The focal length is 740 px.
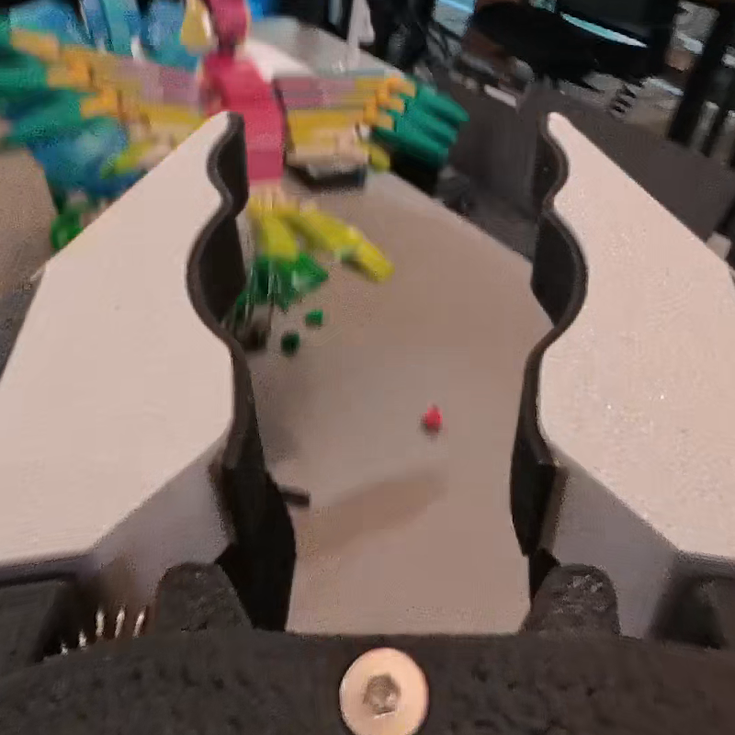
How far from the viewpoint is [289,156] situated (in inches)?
9.64

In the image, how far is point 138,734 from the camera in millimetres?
57

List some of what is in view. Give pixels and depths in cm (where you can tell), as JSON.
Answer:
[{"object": "blue lego flower", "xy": [101, 17], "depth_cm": 30.8}, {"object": "lego bird", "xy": [235, 94]}]

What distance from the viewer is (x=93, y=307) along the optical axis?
90 millimetres

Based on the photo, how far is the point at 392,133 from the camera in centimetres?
26.7

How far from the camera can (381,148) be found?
0.885 feet

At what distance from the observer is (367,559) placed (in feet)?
0.838
